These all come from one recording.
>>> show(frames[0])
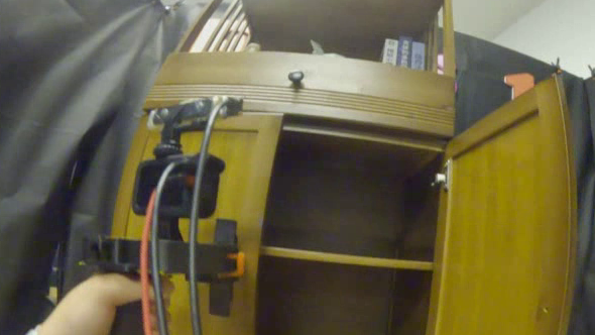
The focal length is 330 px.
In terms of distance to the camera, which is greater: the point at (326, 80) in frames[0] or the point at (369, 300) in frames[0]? It would be the point at (369, 300) in frames[0].
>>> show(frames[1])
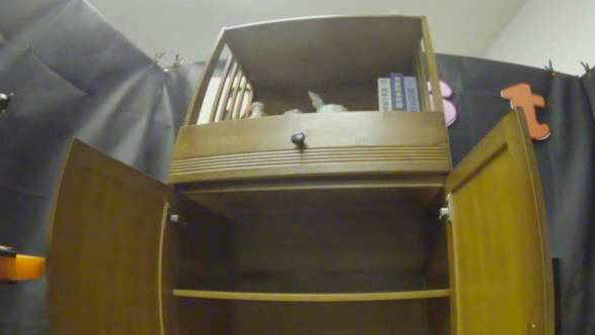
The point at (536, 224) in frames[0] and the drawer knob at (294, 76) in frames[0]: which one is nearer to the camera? The nearer one is the point at (536, 224) in frames[0].
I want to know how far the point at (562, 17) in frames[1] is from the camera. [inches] 54.9 inches, roughly.
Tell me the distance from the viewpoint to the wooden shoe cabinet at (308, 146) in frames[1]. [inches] Estimated at 24.0 inches.
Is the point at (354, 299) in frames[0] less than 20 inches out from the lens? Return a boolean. False
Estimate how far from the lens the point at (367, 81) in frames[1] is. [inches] The point at (367, 81) in frames[1] sits about 43.0 inches away.
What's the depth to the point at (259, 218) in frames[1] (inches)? Looks like 35.4 inches.
